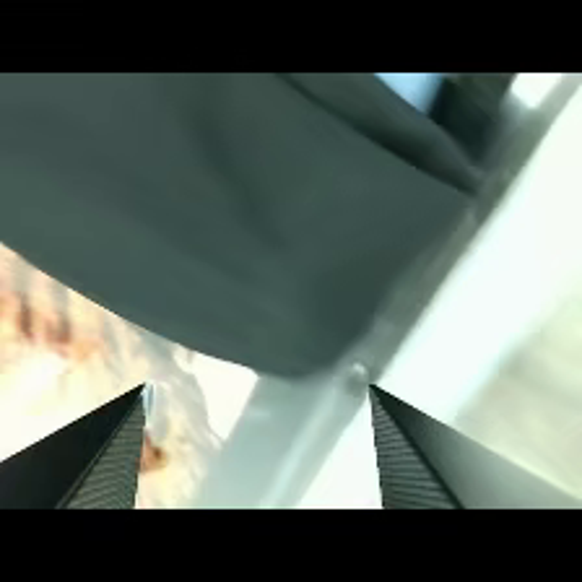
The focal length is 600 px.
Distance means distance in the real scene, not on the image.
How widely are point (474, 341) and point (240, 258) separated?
14.7cm

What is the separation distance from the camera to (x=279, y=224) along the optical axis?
324 mm

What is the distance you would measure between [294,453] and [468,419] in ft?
0.399

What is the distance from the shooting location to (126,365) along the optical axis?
1.430ft

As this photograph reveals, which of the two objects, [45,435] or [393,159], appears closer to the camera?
[393,159]

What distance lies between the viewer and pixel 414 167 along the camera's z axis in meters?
0.301

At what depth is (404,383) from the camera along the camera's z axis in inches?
14.85

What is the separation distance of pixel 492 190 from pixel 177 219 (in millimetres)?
168

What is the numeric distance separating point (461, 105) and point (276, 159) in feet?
0.314

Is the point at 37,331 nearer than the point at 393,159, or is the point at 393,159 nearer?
the point at 393,159

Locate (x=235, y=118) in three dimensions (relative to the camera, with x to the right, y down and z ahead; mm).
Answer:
(-9, -109, 315)

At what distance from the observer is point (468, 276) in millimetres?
337

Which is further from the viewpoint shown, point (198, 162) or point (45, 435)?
point (45, 435)

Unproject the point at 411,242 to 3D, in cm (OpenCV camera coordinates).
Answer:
(8.7, -4.4, 32.5)

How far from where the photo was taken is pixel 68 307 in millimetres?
430

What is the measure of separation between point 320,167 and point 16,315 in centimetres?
26.6

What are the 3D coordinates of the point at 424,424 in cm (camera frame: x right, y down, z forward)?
(4.7, 2.8, 16.4)

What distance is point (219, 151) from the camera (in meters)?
0.318

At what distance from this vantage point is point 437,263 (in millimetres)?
340

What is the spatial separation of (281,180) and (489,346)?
15.7 cm

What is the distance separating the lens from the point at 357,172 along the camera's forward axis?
1.005 ft
